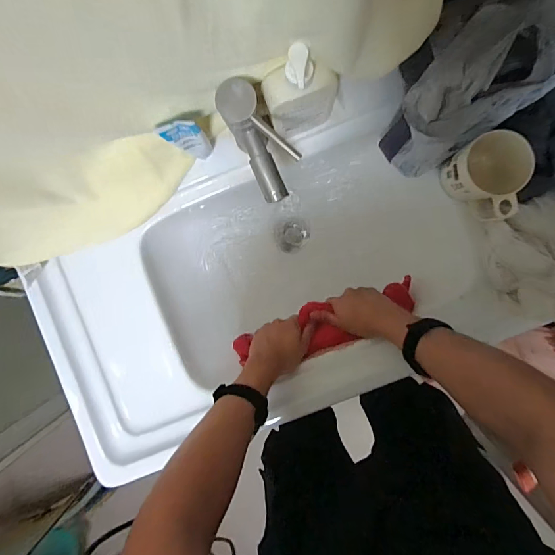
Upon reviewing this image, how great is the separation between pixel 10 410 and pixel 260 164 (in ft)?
3.614

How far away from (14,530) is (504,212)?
1.884 metres

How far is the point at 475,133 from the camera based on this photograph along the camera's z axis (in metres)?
0.477

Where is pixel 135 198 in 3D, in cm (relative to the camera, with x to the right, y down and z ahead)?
(-22.0, -12.3, 58.0)

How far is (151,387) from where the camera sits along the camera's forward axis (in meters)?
0.659

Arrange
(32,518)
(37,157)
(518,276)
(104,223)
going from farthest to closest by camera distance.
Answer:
(32,518) → (104,223) → (518,276) → (37,157)

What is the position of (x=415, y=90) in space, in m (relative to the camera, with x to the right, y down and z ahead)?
(0.170, -0.232, 0.454)

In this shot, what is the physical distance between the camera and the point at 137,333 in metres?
0.661

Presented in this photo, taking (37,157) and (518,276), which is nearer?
(37,157)

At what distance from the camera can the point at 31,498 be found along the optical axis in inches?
61.03

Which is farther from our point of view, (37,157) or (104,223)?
(104,223)

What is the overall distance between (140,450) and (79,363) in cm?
16.5

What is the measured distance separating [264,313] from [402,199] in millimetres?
312

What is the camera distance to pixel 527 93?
43.0cm

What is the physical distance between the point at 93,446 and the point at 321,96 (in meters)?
0.597

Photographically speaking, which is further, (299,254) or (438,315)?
(299,254)

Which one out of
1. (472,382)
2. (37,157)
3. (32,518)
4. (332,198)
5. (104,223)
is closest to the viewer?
(472,382)

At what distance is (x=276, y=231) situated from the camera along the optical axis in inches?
27.85

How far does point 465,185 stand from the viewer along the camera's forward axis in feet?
1.618

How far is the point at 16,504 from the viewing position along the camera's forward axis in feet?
4.930

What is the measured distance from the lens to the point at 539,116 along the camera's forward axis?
0.467 m

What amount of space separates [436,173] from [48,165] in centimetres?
54.6

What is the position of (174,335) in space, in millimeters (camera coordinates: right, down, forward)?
(-166, 88, 629)
